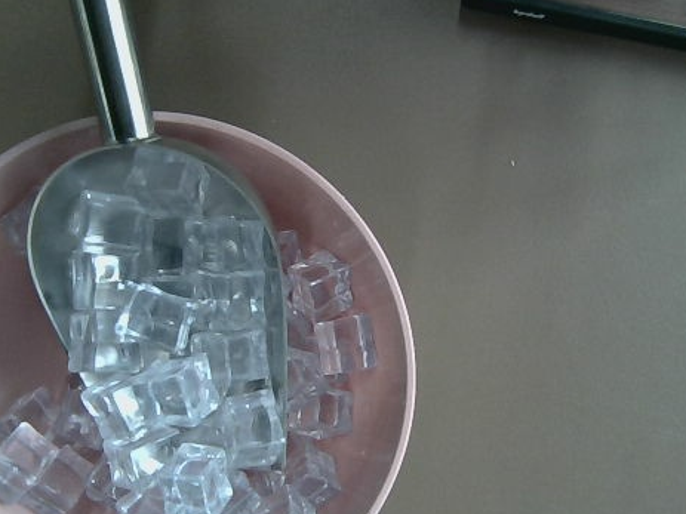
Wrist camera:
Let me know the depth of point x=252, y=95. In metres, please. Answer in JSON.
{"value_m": 0.355}
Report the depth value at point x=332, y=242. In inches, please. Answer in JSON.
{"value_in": 11.5}
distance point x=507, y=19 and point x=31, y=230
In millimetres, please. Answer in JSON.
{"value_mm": 253}
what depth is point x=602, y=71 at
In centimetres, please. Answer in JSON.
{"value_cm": 36.2}
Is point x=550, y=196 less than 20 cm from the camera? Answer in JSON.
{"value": false}
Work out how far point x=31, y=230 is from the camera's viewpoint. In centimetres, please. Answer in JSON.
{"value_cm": 25.0}
